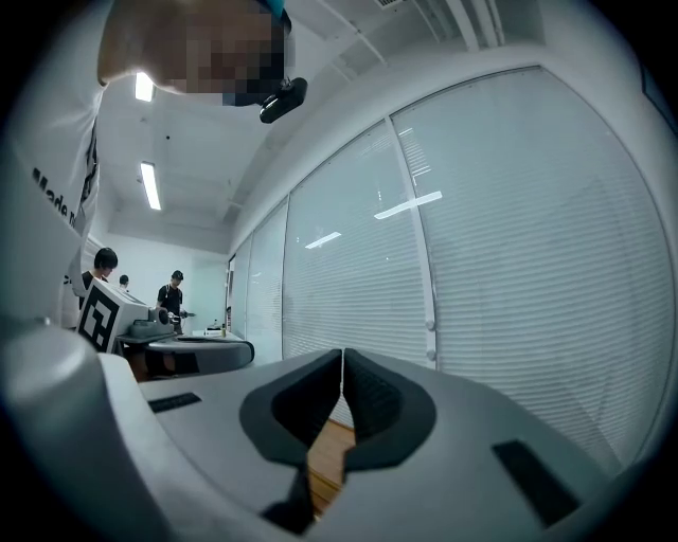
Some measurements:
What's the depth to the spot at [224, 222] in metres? About 3.35 m
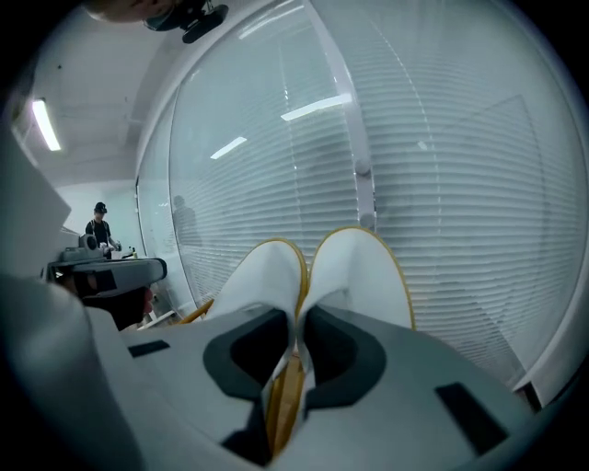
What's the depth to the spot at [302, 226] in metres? About 0.35 m
